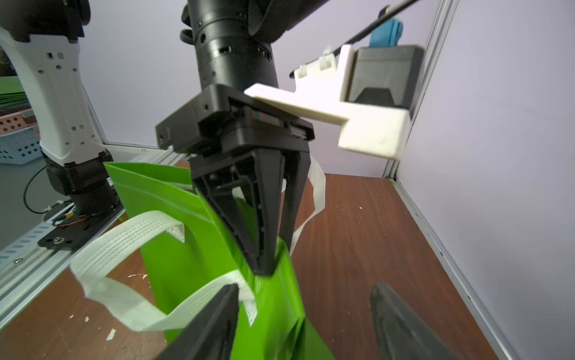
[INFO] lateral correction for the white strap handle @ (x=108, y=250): left
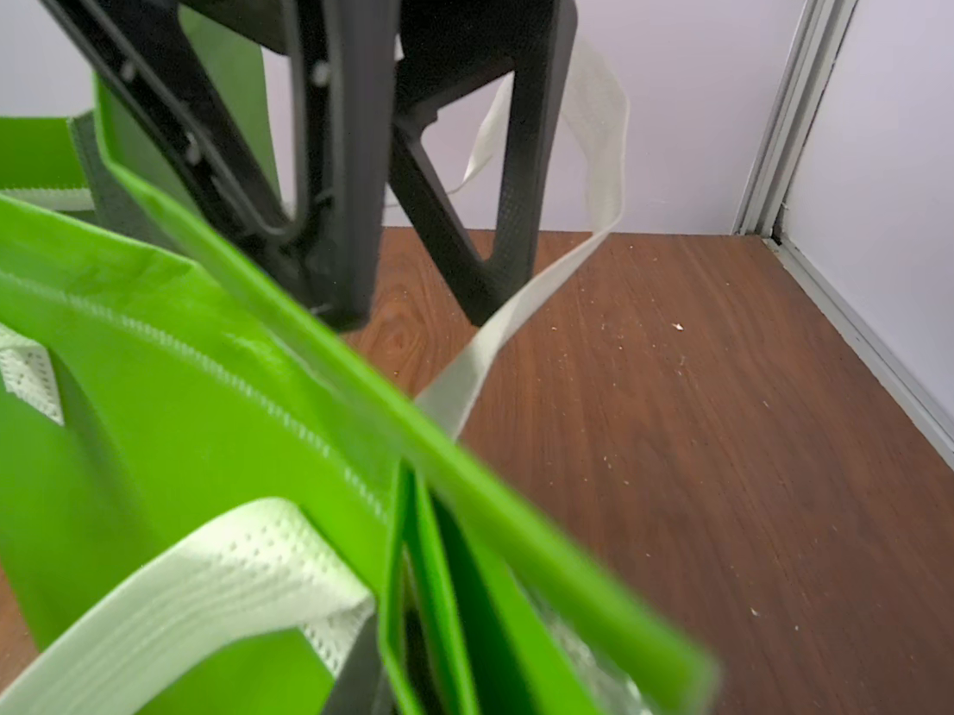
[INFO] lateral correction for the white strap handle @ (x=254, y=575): left
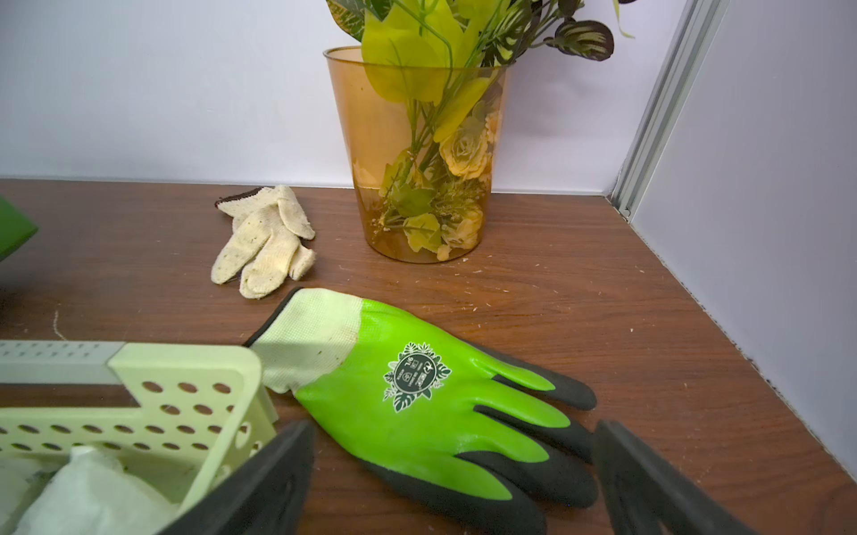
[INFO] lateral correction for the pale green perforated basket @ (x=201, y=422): left
